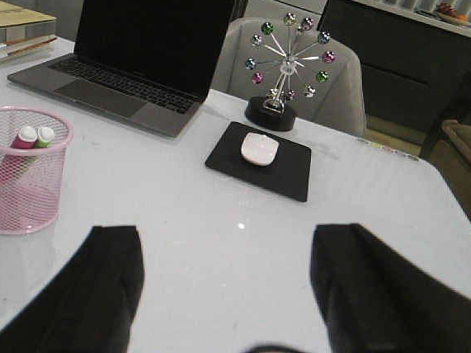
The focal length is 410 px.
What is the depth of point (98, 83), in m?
0.755
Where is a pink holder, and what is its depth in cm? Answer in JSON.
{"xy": [16, 181], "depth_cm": 37.1}
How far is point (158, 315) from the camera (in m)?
0.364
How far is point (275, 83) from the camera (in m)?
1.089
